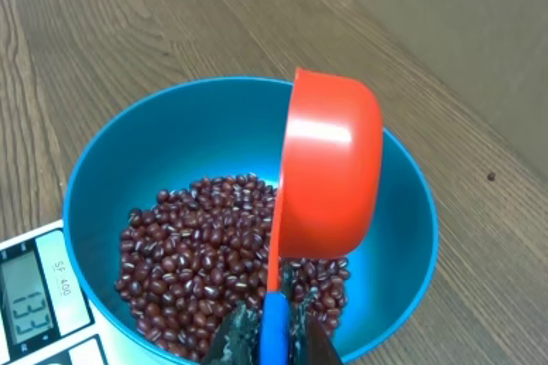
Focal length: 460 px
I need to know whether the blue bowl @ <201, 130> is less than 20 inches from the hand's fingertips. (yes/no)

Yes.

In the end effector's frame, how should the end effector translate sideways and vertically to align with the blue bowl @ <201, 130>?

53 millimetres to the left, then 22 millimetres down.

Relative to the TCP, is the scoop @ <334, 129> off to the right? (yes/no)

Yes.

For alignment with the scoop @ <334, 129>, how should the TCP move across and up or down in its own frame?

13 millimetres to the right, then 28 millimetres up.

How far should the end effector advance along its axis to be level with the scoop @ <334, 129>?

Approximately 51 millimetres.

